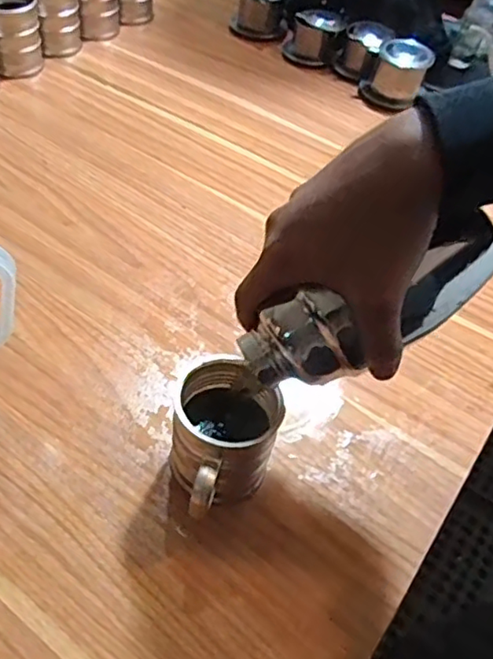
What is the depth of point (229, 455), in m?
0.383
